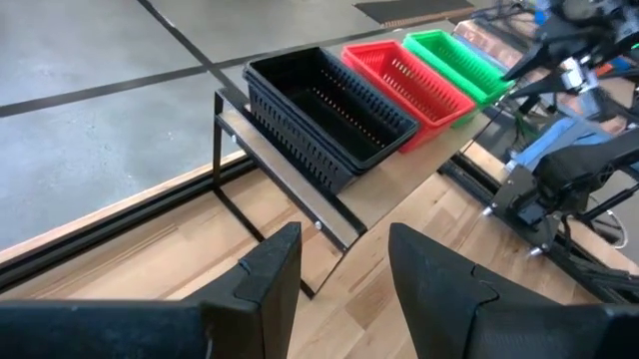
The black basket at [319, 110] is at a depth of 0.371 m.
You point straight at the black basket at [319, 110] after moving 0.013 m to the left and 0.007 m up.
